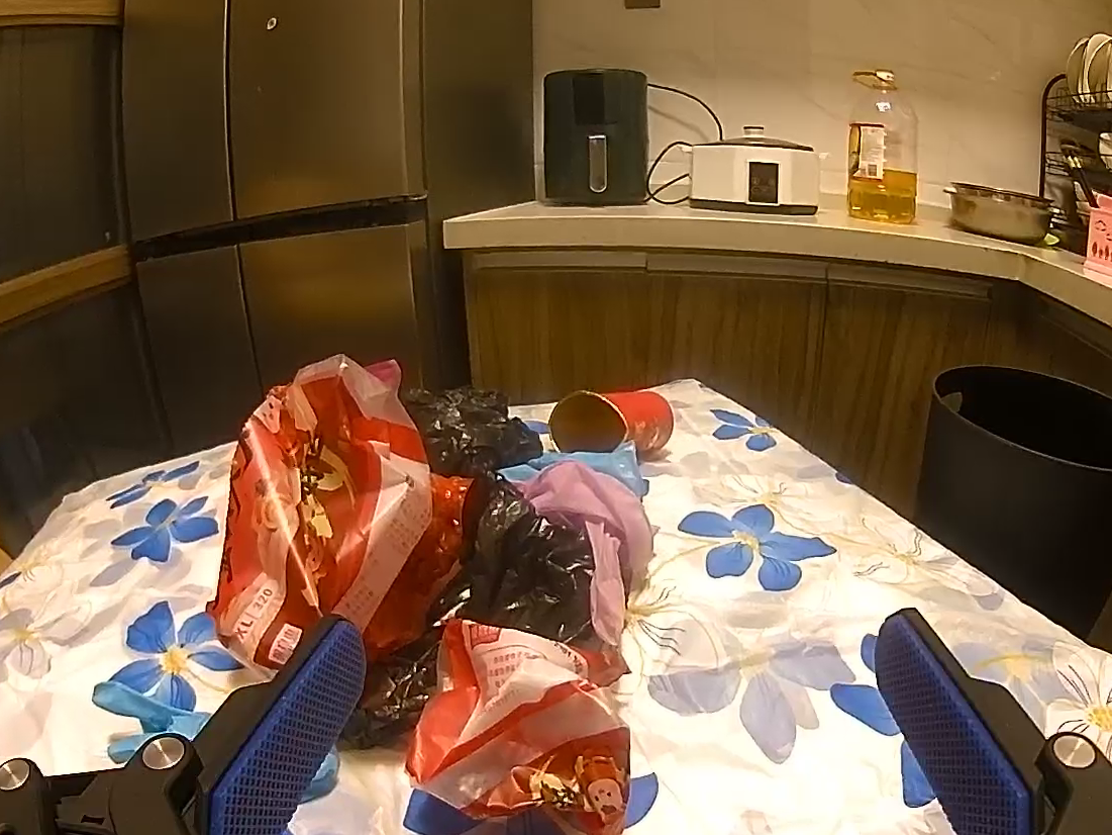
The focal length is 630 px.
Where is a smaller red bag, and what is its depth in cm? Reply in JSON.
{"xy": [515, 730], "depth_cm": 20.3}
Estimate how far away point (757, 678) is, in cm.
29.0
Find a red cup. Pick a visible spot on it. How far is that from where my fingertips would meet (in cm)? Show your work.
Where the fingertips would meet: pixel (614, 612), depth ≈ 13.1 cm
Red cup: pixel (588, 420), depth ≈ 50.1 cm
Forward = object depth - fingertip depth = 50.1 - 13.1 = 37.0 cm
Right of the fingertips ≈ -2.1 cm
Down from the fingertips ≈ -5.8 cm
Straight-line distance = √(forward² + right² + down²) = √(37.0² + (-2.1)² + (-5.8)²) = 37.5 cm
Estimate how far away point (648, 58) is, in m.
1.293
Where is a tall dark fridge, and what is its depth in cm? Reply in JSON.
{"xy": [329, 86], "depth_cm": 78.3}
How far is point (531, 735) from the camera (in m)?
0.205
